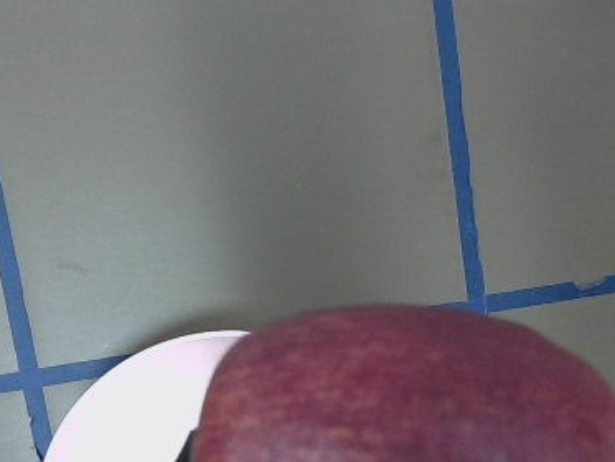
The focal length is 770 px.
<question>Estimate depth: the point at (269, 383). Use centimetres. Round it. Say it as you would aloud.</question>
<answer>Eleven centimetres.</answer>
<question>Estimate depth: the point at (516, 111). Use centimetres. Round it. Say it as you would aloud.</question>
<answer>Forty-one centimetres.</answer>
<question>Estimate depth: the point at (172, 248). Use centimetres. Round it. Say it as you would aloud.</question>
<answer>Forty-one centimetres.</answer>
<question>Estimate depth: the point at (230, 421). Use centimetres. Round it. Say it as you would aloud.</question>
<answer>Eleven centimetres.</answer>
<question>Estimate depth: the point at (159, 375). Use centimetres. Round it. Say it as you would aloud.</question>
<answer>Forty centimetres.</answer>
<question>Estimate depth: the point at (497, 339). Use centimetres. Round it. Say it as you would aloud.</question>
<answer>Twelve centimetres.</answer>
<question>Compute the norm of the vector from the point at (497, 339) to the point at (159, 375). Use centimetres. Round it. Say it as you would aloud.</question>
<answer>Thirty-one centimetres.</answer>
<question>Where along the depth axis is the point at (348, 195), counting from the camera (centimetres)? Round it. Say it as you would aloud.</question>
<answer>Forty-one centimetres.</answer>
